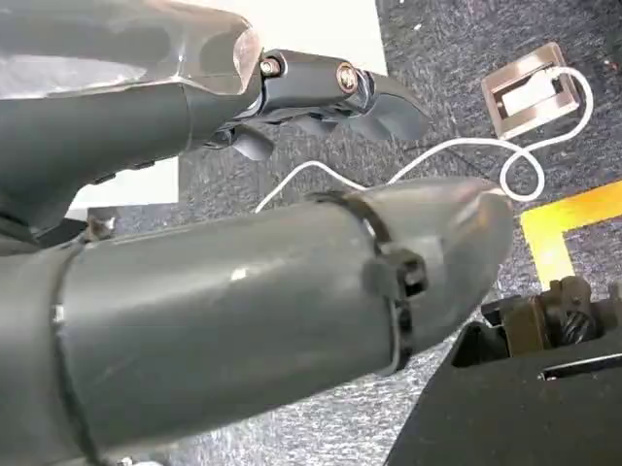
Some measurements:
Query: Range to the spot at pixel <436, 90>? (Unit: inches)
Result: 26.5
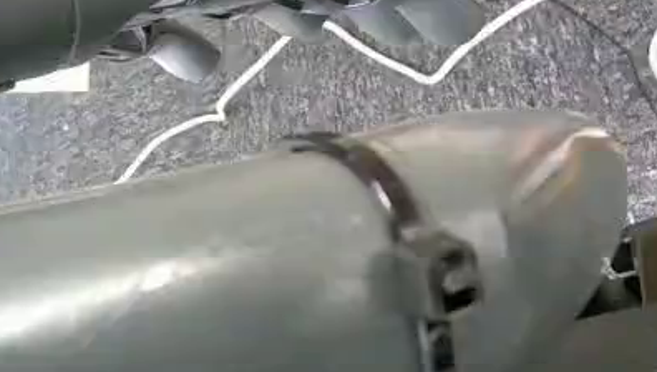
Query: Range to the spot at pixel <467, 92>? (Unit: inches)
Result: 26.5
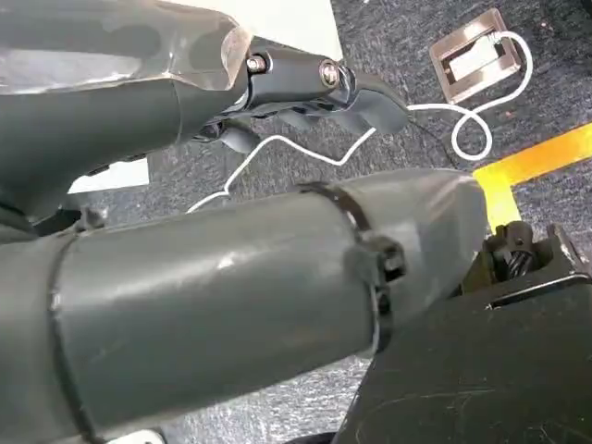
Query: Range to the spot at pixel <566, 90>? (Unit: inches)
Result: 19.9
